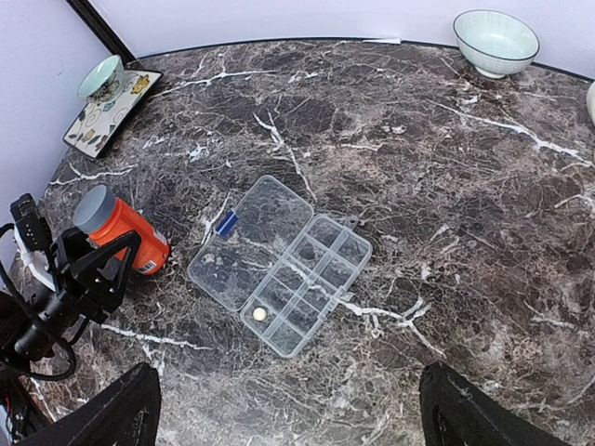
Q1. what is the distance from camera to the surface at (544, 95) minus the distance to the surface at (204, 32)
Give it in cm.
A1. -24.8 cm

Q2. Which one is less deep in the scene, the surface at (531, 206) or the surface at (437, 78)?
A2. the surface at (531, 206)

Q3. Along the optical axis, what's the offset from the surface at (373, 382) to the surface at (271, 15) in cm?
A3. 21.9 cm

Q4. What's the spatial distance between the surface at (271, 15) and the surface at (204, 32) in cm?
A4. 16.0 cm

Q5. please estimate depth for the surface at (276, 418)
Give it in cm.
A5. 25.2 cm

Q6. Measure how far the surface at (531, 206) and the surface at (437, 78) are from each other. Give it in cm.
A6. 20.1 cm

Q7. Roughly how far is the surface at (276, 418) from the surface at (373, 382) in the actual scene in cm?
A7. 9.3 cm

